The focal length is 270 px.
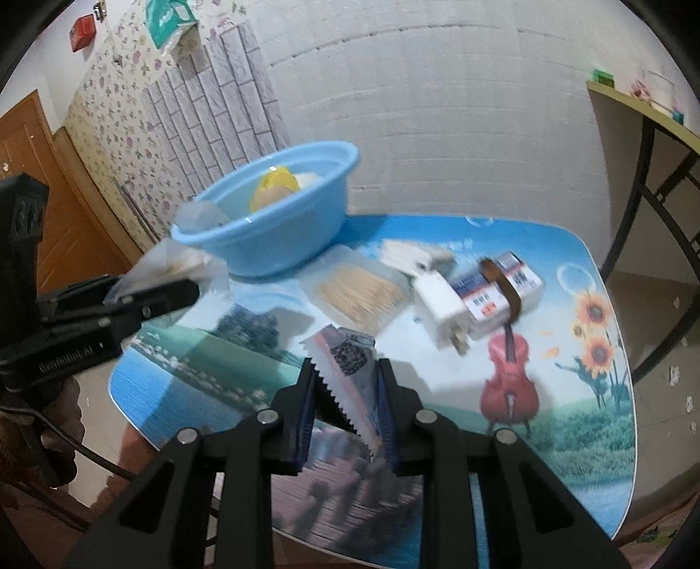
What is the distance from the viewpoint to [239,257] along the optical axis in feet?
0.858

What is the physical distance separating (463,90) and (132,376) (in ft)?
2.796

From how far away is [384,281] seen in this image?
225mm

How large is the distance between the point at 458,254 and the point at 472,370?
0.129 meters

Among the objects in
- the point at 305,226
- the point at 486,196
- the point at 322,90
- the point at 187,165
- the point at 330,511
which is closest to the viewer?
the point at 330,511

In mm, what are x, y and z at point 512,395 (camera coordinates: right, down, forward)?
(114, 69, 149)

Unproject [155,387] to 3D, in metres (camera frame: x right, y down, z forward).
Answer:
(-0.211, 0.103, 0.228)

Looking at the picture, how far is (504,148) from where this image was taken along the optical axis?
0.543 metres

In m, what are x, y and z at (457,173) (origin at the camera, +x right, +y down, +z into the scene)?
(0.313, -0.339, 0.656)

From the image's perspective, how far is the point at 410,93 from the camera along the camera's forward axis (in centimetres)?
52.1

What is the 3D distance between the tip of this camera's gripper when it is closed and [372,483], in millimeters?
81

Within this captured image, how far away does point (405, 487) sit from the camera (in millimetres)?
129

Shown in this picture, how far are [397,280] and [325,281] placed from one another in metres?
0.079

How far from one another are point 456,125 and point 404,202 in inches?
11.85

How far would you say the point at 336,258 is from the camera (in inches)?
11.44

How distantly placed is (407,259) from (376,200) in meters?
0.671

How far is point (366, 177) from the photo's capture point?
762 millimetres

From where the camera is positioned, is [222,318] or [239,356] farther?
[222,318]

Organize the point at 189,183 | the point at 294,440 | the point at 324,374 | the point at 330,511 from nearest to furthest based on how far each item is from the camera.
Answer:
the point at 294,440 → the point at 324,374 → the point at 330,511 → the point at 189,183

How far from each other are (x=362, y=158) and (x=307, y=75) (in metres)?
0.302

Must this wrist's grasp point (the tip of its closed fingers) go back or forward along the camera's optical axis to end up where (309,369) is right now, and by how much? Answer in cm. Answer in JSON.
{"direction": "back", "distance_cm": 2.6}

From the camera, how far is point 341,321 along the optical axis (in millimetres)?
228

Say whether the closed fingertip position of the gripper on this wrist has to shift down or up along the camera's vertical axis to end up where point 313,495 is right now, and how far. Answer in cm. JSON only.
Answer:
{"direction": "down", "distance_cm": 9.2}

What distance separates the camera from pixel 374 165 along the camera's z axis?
0.721 m

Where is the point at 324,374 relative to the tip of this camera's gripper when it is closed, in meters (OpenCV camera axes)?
(-0.009, -0.007, -0.035)

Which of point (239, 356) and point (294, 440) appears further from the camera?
point (239, 356)
